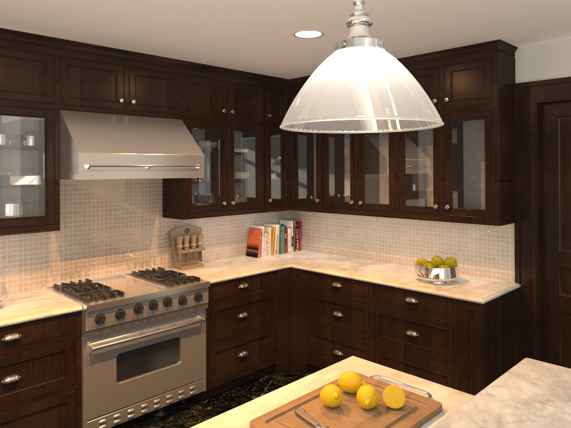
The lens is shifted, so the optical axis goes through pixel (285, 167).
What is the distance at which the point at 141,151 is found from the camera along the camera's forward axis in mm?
3316

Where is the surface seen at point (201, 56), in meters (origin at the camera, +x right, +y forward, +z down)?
(-0.64, 3.74, -0.84)

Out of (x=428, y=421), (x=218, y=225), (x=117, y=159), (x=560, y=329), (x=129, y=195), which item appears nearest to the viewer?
(x=428, y=421)

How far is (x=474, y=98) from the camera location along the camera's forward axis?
11.3 feet

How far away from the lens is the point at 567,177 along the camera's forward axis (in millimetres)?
3376

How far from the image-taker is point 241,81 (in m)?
4.31

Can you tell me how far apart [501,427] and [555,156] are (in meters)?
2.69

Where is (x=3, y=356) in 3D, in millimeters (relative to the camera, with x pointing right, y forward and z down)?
(-1547, 2702, 1040)

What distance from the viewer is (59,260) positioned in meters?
3.50

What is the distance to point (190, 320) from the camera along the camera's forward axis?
3.53 metres

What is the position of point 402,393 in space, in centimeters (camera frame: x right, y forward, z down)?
(39, 164, 75)

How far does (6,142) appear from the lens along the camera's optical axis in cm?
300

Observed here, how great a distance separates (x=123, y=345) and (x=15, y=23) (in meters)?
2.08

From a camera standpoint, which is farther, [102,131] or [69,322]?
[102,131]

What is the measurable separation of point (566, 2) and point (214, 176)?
2.73m

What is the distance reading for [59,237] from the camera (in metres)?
3.50

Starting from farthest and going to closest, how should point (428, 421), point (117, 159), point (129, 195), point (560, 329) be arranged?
point (129, 195)
point (560, 329)
point (117, 159)
point (428, 421)

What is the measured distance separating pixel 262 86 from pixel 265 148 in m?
0.56

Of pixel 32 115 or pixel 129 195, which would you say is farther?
pixel 129 195

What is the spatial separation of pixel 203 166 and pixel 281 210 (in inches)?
47.4

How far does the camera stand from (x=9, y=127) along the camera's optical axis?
9.88 feet

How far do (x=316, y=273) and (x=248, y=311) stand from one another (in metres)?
0.63

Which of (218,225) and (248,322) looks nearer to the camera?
(248,322)
